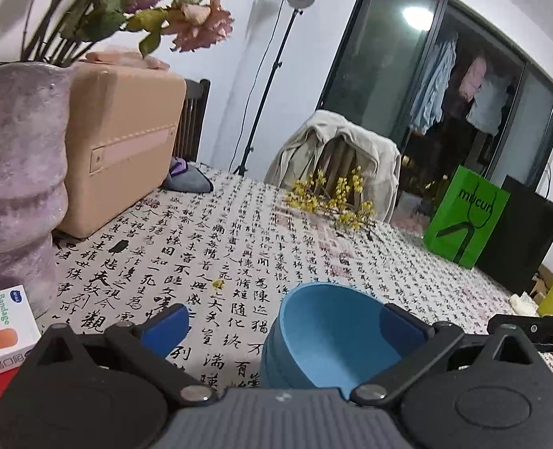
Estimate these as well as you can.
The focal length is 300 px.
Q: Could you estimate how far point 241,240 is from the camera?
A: around 21.2 inches
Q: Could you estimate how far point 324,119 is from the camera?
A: around 54.8 inches
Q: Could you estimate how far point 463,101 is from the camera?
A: around 101.5 inches
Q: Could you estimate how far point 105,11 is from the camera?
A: around 6.5 inches
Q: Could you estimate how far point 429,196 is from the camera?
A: around 152.5 inches
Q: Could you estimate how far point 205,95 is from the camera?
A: around 47.1 inches
